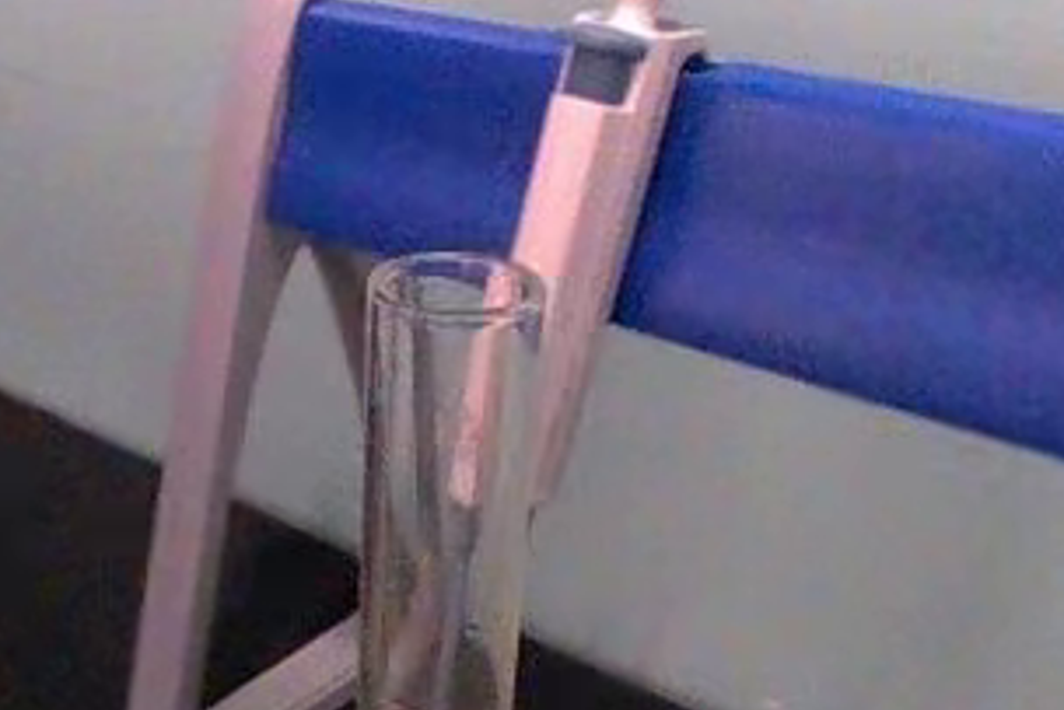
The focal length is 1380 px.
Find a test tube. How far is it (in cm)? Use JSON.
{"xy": [453, 334], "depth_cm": 11.7}
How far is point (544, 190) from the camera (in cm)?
32.1
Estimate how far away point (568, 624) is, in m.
0.553
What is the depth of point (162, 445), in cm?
69.9
